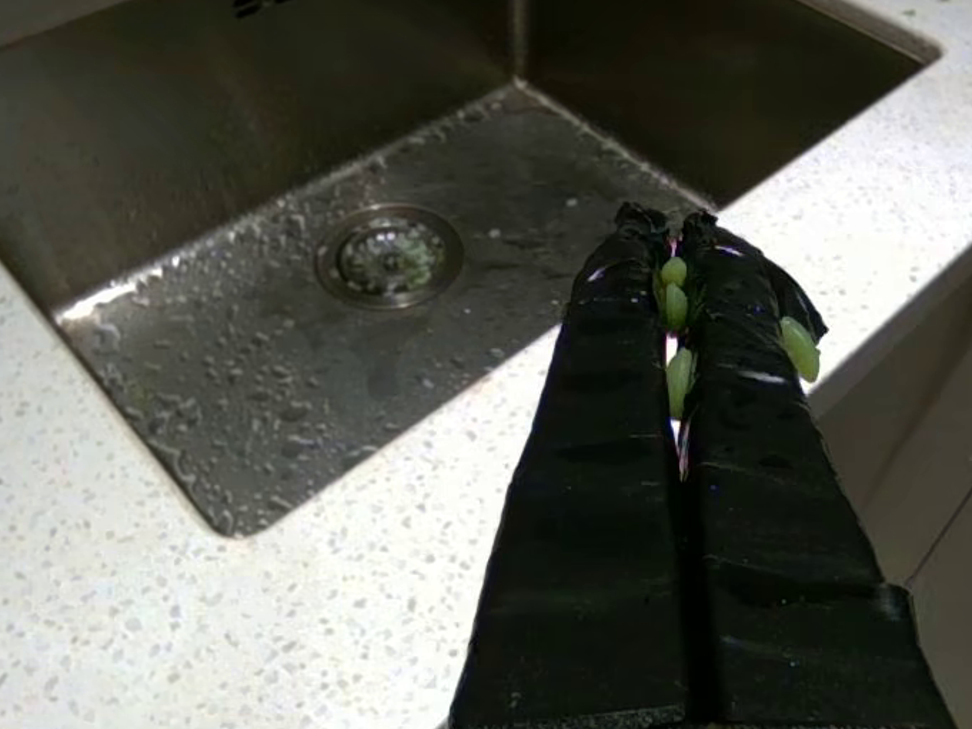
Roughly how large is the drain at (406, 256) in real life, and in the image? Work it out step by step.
Real size ≈ 11.3 cm
Edges: (316, 256), (461, 256)
Apparent size = 461 - 316 = 145 px
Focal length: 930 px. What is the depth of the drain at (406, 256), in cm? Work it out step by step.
Distance = focal length × real size / apparent size = 930 × 11.3 / 145 = 72.5 cm
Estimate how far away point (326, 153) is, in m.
0.766
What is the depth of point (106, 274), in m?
0.676
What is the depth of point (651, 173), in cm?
79.5
